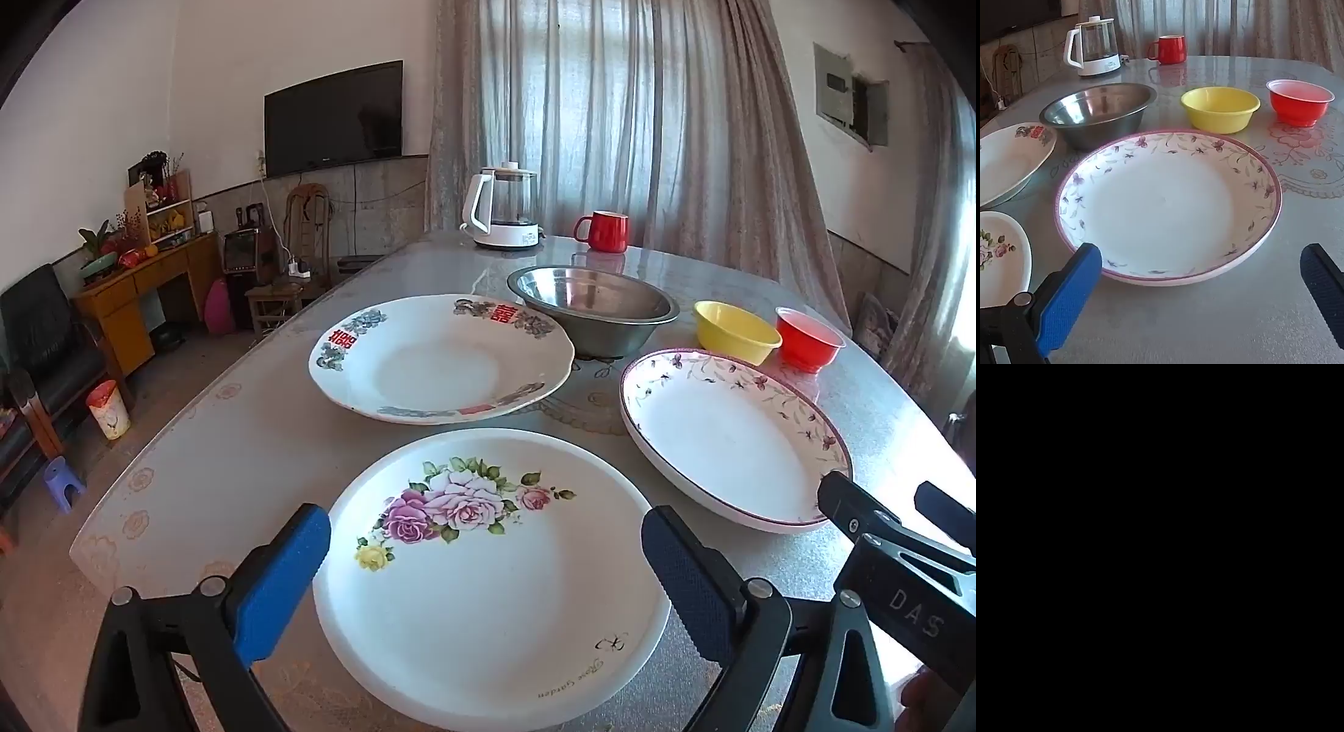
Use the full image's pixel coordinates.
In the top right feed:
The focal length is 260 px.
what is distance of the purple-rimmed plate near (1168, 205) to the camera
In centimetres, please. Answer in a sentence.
Along the camera's viewing axis, the purple-rimmed plate near (1168, 205) is 23.9 cm out.
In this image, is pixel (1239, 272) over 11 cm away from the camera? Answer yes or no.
yes
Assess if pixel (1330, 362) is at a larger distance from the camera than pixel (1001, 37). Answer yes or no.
no
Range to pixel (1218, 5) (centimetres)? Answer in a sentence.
Pixel (1218, 5) sits 150.0 cm from the camera.
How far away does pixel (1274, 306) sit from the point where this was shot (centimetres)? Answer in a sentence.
The range from the camera to pixel (1274, 306) is 15.1 cm.
